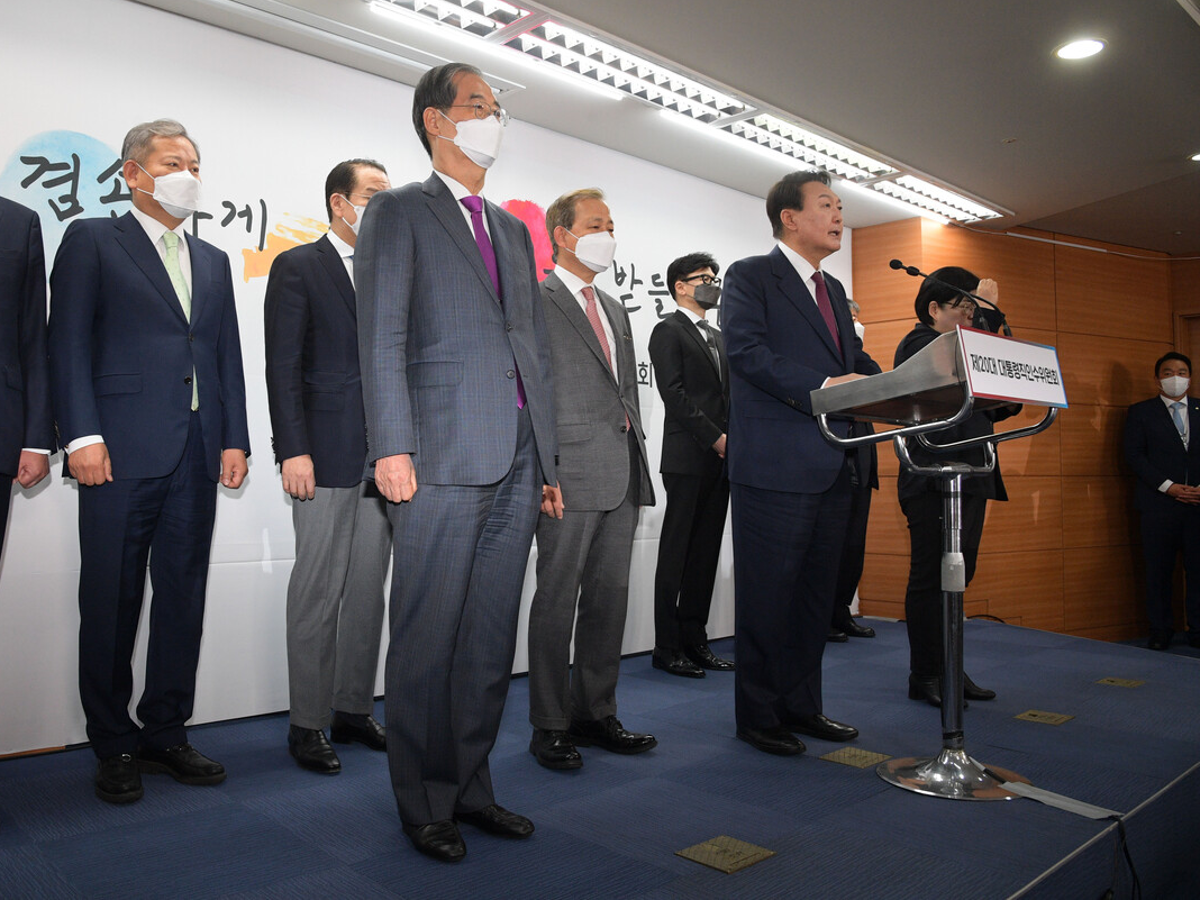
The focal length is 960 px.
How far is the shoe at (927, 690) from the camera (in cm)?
347.8
